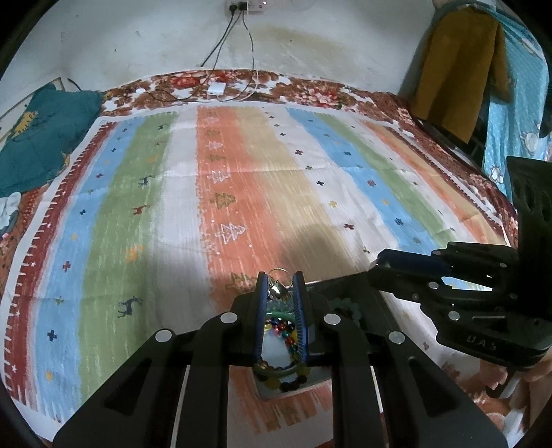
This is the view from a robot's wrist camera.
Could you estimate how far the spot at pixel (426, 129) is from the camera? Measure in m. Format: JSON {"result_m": 0.945}
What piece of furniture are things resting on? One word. Bed
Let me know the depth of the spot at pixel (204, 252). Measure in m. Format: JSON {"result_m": 0.265}
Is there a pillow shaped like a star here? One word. No
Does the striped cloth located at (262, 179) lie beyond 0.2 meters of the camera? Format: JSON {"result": true}
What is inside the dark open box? Beaded jewelry
